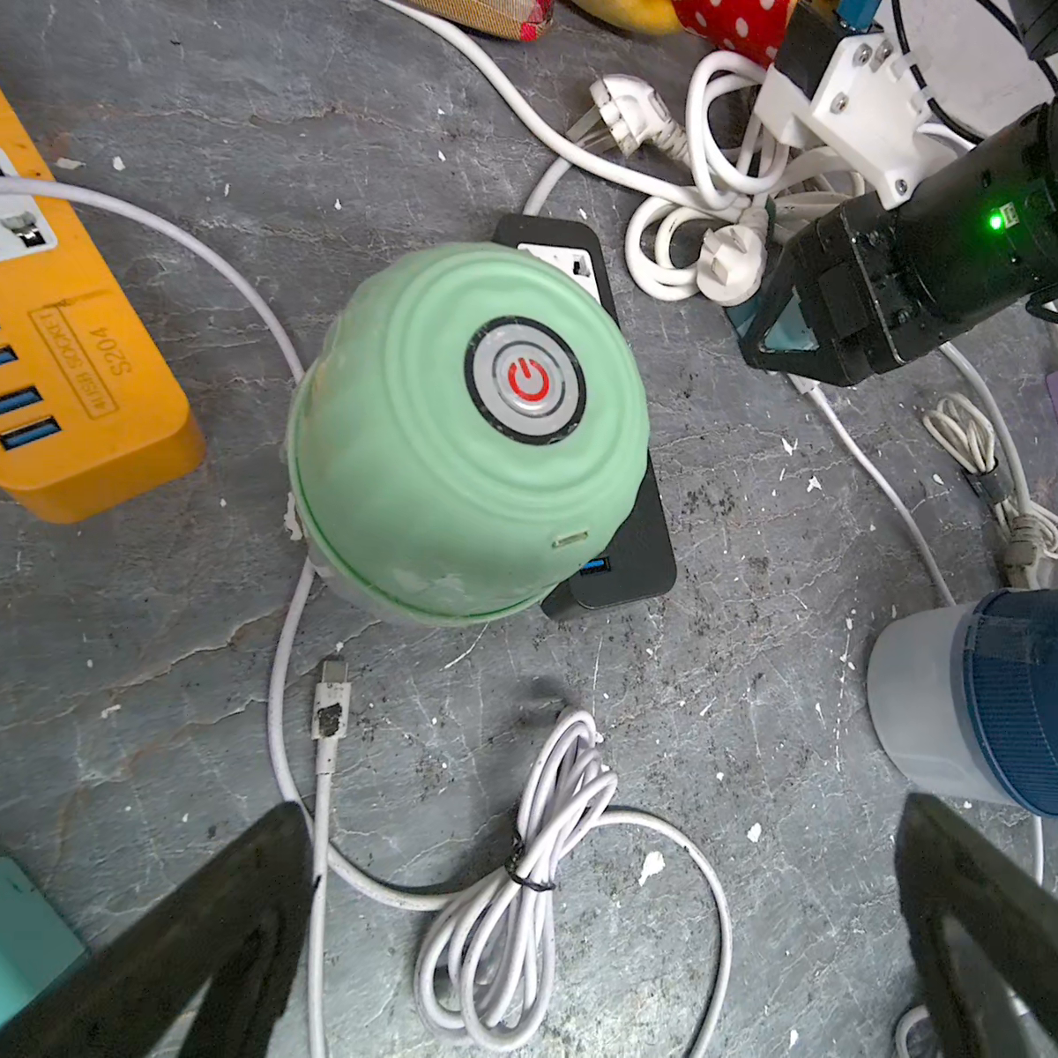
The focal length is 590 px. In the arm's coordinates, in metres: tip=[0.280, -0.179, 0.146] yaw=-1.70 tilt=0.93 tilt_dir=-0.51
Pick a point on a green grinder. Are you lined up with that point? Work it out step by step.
Green grinder: at (468, 440)
Spot straight below the gripper: (436, 793)
Gap right in the image: about -0.023 m (measured parallel to the ground, though from here the point appears right of the landing spot)
Gap up in the image: about 0.070 m
Image right, in the arm's axes = (cos(yaw), sin(yaw)) = (cos(-1.70), sin(-1.70)) = (-0.129, -0.992)
Image up, in the arm's axes = (-sin(yaw), cos(yaw)) = (0.992, -0.129)
Move = gap right * image right + gap up * image up = -0.023 * (-0.129, -0.992) + 0.070 * (0.992, -0.129) = (0.072, 0.014) m
New position = tip + move = (0.280, -0.179) + (0.072, 0.014) = (0.352, -0.165) m
Distance to move = sqrt(0.072^2 + 0.014^2) = 0.073 m
Lined up (within 0.02 m)? 0.073 >= 0.02, so no
